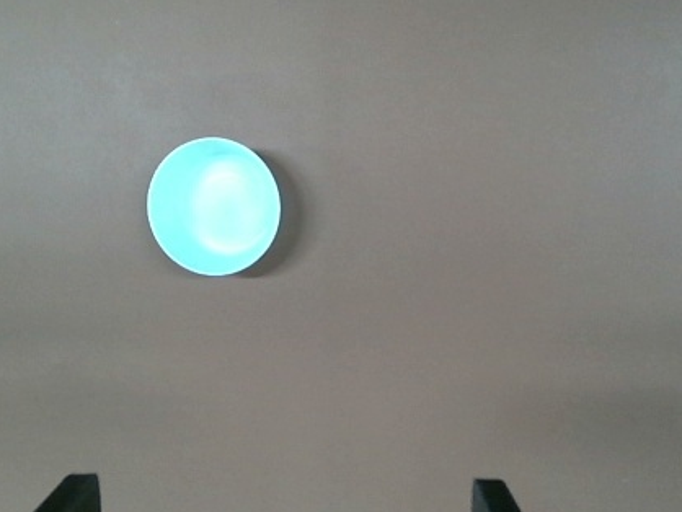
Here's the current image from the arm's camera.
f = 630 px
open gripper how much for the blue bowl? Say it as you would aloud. Twelve centimetres.
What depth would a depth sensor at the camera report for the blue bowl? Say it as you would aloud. Fifty-nine centimetres.
